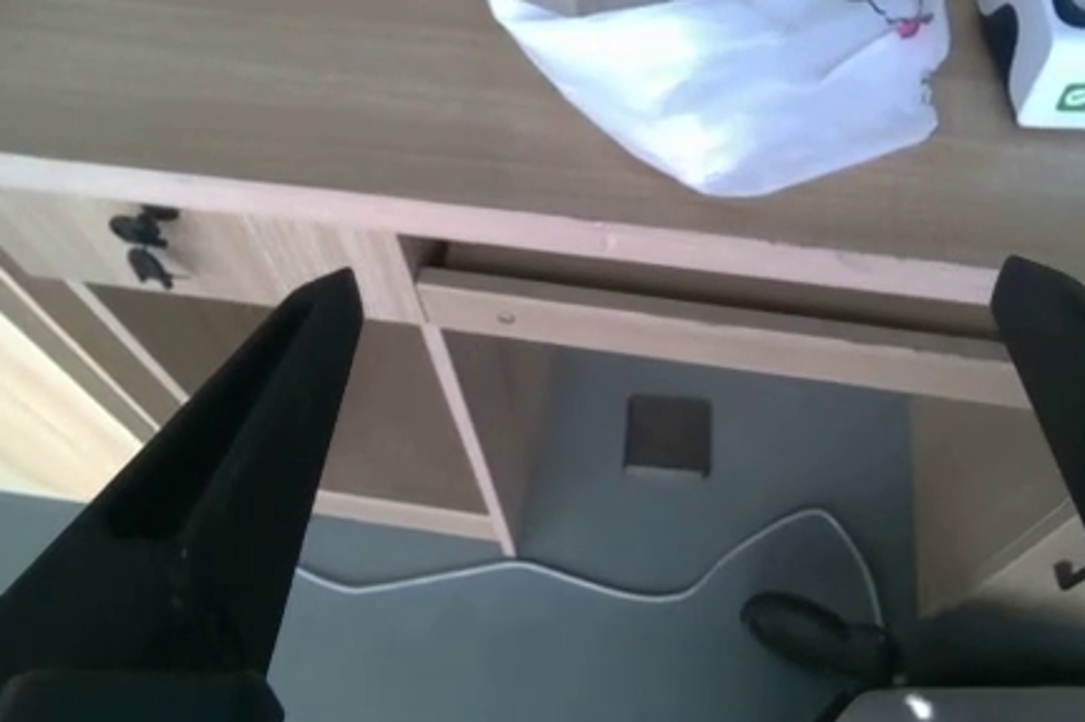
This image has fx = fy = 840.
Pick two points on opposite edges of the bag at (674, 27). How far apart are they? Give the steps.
Actual span ≈ 22.0 cm
Endpoints: (504, 27), (947, 27)
Apparent span = 947 - 504 = 443 px
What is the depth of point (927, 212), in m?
0.415
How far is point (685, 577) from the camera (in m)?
1.003
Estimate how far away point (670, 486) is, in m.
1.065
